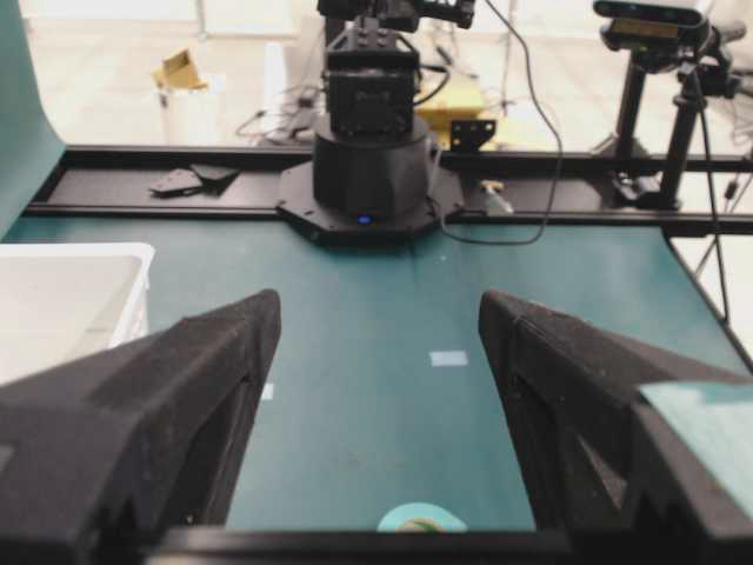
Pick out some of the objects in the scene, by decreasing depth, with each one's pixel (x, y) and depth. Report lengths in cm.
1. yellow cardboard piece: [178, 71]; 289.5 cm
2. white plastic bin: [190, 117]; 286.8 cm
3. black metal bracket: [466, 135]; 97.6 cm
4. black metal bracket: [199, 179]; 88.6 cm
5. white plastic bin: [60, 304]; 54.2 cm

